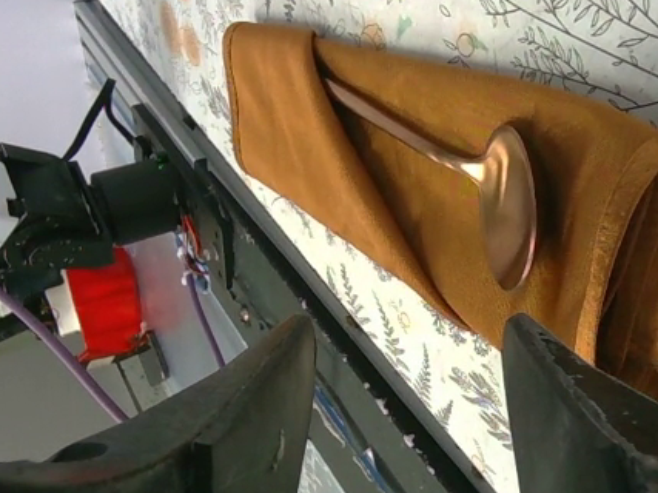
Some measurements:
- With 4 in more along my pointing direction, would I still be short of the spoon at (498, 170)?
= no
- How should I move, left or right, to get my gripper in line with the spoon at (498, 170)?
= right
